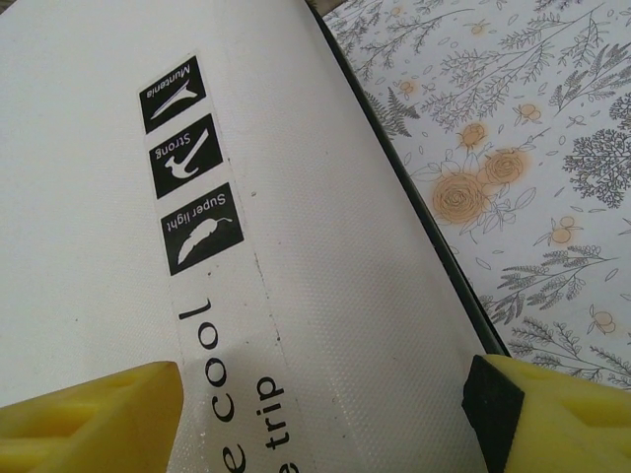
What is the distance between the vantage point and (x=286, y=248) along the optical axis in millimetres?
108

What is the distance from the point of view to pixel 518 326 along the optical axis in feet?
0.868

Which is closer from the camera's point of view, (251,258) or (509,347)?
(251,258)

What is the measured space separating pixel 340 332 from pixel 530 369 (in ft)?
0.144

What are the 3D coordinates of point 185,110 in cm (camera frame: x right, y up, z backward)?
(-4.7, 4.5, -13.6)

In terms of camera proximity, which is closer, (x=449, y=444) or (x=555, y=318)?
(x=449, y=444)

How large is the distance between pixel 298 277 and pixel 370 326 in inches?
0.91

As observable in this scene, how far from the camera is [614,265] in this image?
25.2 cm

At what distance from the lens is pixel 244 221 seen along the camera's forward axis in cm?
11.4

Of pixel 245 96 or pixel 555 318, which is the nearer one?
pixel 245 96

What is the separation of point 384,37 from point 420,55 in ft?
0.159

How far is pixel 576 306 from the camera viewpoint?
10.00 inches

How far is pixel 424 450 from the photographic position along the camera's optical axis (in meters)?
0.092

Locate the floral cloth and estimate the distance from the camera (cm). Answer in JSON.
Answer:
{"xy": [552, 148], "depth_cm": 28.9}

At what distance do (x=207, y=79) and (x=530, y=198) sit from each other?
9.83 inches

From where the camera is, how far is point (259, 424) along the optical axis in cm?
9.9

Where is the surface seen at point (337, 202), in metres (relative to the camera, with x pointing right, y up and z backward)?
(0.006, 0.010, -0.117)

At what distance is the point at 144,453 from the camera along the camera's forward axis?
76 millimetres

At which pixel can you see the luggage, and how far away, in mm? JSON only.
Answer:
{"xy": [118, 256], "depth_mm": 131}
